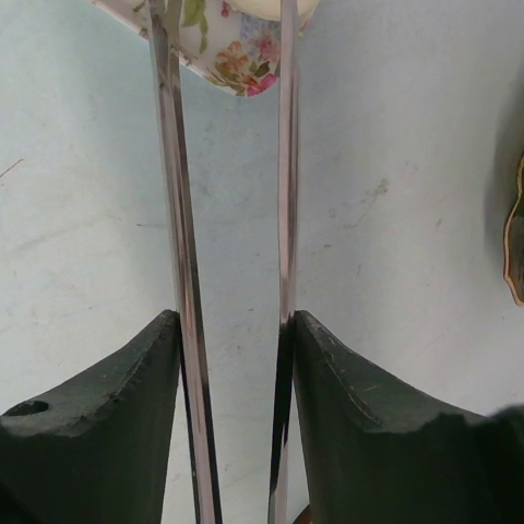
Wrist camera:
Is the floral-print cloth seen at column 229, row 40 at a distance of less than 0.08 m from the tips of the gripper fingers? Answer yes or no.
No.
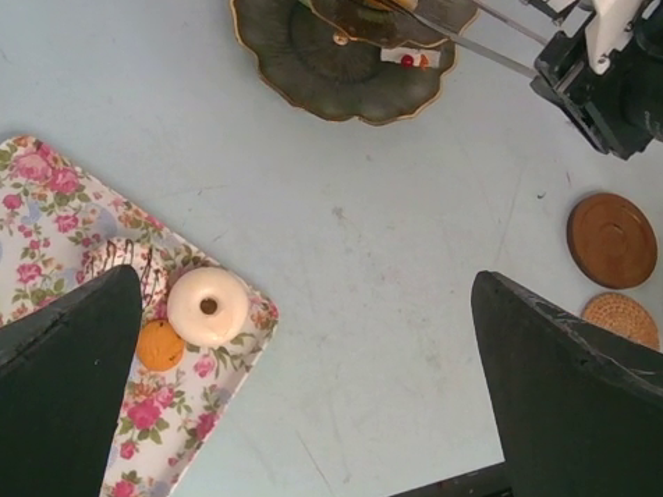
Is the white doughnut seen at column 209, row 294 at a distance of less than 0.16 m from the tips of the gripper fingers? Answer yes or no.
No.
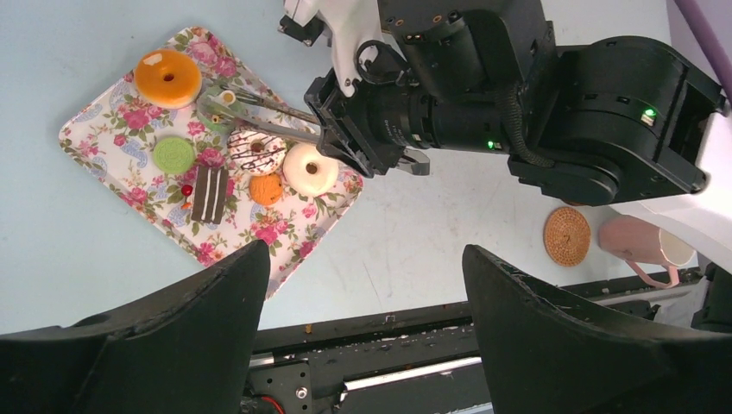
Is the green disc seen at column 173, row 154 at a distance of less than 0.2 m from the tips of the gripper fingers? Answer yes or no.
No.
